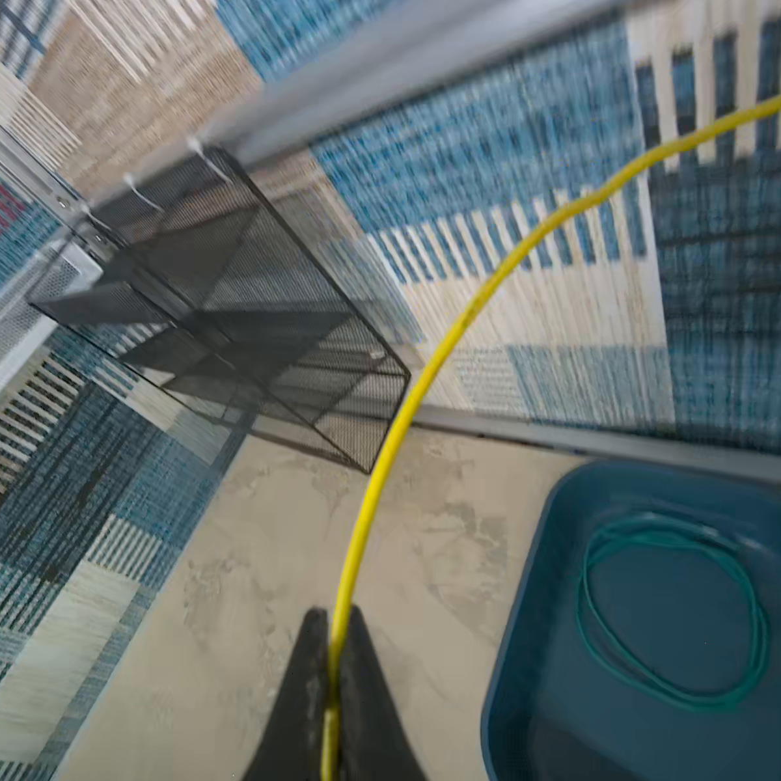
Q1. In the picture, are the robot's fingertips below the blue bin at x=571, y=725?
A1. No.

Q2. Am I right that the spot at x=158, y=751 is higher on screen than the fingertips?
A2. No.

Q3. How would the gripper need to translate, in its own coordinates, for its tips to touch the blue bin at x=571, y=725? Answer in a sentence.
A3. I can touch the blue bin with my fingertips by moving 0.180 m right, 0.270 m down and 0.122 m forward.

